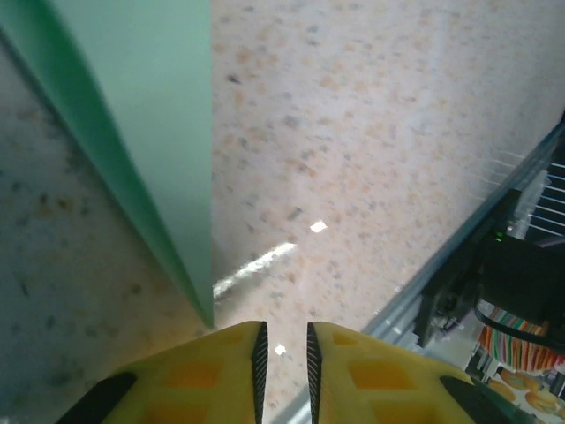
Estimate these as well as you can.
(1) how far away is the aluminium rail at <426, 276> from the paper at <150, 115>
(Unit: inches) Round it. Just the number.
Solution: 9
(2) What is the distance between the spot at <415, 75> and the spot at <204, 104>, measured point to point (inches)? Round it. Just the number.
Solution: 4
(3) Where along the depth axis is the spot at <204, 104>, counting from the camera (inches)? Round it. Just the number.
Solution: 3
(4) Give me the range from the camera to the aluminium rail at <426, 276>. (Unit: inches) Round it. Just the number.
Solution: 10
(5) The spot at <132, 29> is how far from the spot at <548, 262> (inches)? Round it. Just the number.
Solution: 13
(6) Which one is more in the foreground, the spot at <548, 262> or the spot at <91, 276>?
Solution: spot at <91, 276>
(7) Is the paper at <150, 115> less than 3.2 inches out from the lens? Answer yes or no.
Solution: yes
